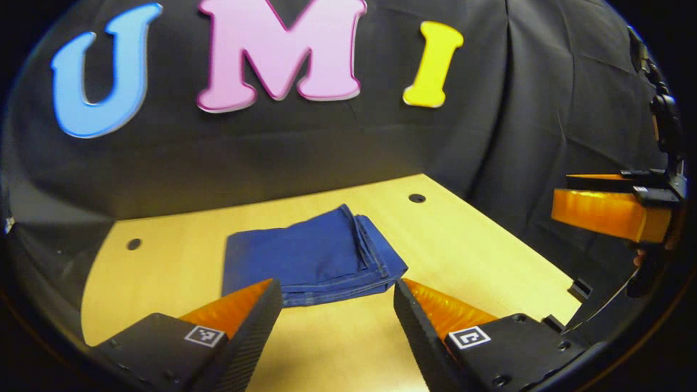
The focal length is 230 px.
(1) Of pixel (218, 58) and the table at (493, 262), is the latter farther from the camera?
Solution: Yes
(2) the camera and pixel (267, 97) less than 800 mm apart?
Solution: Yes
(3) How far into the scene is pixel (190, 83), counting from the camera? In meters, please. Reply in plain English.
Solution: From where the picture was taken, pixel (190, 83) is about 0.327 m away.
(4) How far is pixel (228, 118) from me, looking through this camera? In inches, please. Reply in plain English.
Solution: Seen from the camera, pixel (228, 118) lies at a depth of 16.4 in.
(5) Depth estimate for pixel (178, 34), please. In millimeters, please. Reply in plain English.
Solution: Pixel (178, 34) has a depth from the camera of 243 mm.
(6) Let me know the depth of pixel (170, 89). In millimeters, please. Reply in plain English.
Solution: Along the camera's viewing axis, pixel (170, 89) is 315 mm out.
